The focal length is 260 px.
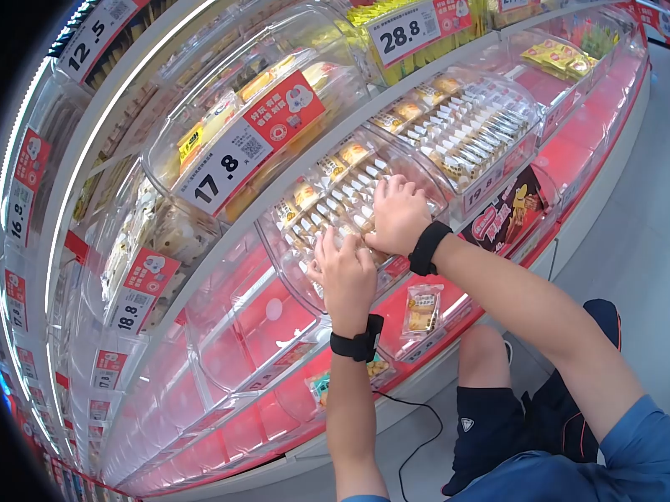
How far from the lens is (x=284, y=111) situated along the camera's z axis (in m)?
0.226

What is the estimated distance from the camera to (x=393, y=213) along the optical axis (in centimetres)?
32.1

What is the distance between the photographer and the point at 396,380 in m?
0.508

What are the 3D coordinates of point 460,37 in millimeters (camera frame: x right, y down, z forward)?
(160, -303, 233)

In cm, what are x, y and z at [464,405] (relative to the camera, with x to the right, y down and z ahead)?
(24.1, 30.4, 38.8)

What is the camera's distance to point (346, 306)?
12.61 inches

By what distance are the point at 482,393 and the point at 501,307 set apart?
29.8cm

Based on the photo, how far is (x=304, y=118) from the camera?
0.243m

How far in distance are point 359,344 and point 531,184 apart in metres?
0.467

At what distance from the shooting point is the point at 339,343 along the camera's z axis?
31.0cm

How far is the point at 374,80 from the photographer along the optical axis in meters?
0.282

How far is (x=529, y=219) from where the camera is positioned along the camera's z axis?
43.5 cm

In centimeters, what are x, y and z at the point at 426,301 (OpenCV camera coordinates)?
(20.2, 11.3, 54.1)

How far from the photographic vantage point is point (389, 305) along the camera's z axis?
780 millimetres

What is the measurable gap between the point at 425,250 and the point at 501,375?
1.120 feet
